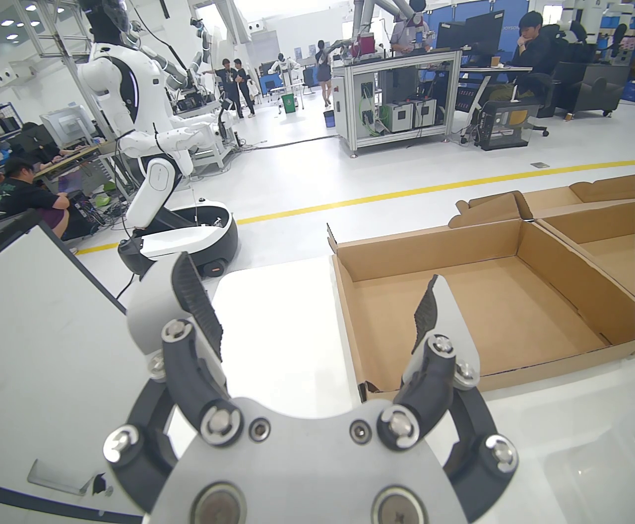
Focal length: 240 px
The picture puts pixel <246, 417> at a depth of 0.2ft.
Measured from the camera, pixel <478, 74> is 7.6ft away.
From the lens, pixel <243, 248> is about 6.0ft away.
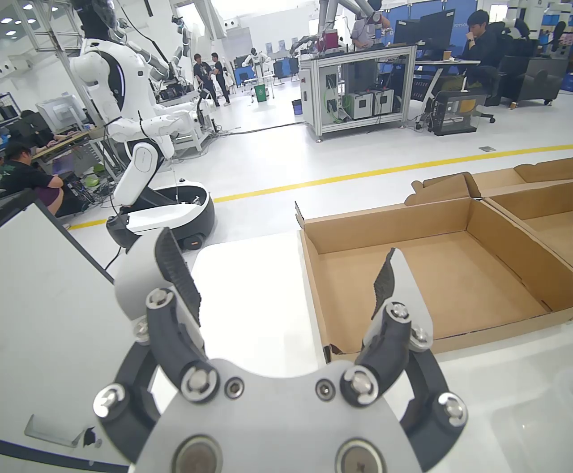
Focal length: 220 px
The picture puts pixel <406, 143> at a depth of 7.8ft.
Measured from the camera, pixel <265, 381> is 0.2ft away.
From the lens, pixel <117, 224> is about 4.6ft away.
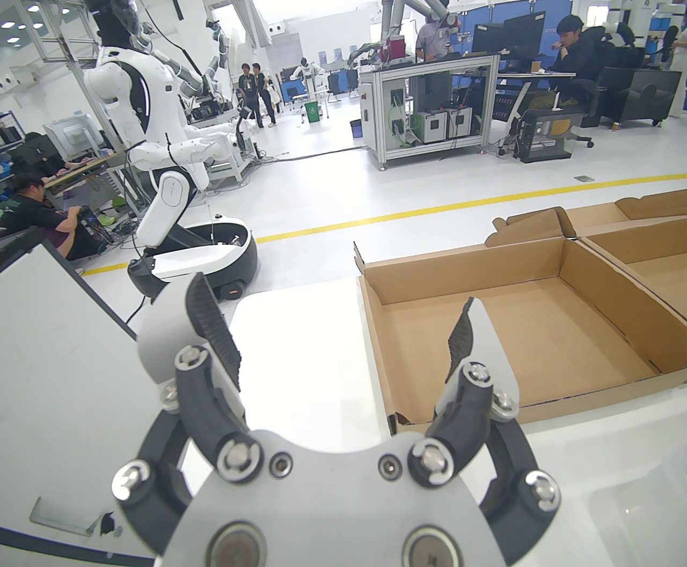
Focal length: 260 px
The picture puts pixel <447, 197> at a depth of 7.0ft.
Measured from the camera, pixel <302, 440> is 1.0ft away.
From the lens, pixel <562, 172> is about 7.0ft away.
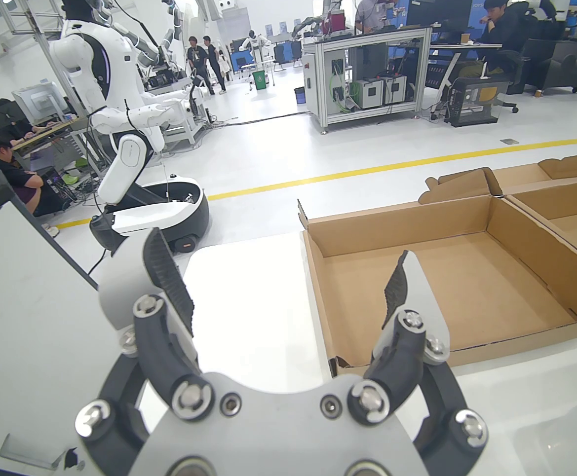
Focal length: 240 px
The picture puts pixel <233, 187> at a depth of 7.2ft.
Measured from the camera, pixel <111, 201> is 4.6ft away.
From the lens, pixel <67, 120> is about 9.2ft away.
